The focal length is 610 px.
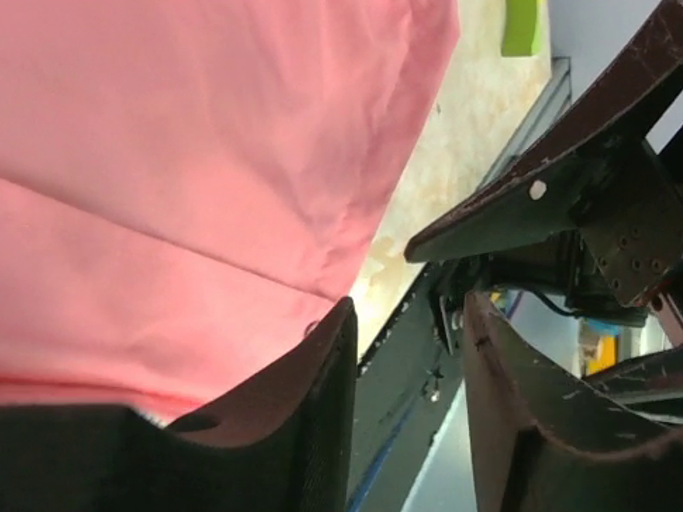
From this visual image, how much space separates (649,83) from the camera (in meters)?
0.177

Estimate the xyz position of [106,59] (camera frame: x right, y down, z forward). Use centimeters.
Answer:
(-6.3, -5.4, 17.1)

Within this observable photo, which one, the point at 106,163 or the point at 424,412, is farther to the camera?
the point at 424,412

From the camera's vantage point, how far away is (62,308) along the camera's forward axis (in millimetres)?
169

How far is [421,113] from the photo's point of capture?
0.274m

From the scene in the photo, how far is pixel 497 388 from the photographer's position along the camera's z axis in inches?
3.54

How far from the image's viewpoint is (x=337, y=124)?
10.02 inches

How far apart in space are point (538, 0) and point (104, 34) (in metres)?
0.384

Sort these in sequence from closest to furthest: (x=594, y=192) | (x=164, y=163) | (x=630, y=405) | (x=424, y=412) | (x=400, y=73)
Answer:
1. (x=630, y=405)
2. (x=164, y=163)
3. (x=594, y=192)
4. (x=400, y=73)
5. (x=424, y=412)

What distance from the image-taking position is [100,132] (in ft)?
0.565

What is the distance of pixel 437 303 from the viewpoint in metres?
0.397

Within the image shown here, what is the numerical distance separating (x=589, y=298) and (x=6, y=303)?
0.352 meters

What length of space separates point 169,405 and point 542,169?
144mm

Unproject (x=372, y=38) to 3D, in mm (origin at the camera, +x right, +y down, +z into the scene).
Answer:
(13, -93, 255)

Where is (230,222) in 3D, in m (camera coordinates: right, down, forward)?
(-0.038, -0.012, 0.221)

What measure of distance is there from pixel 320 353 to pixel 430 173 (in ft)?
0.969

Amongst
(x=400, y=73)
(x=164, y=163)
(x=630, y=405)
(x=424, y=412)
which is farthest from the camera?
(x=424, y=412)

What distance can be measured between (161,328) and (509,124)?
1.274 feet

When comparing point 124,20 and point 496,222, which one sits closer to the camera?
point 124,20

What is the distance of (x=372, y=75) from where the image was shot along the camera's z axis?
0.260 m

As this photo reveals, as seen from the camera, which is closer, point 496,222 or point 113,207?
point 113,207

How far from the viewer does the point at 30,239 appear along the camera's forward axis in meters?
0.159

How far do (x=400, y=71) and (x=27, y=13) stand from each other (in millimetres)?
158
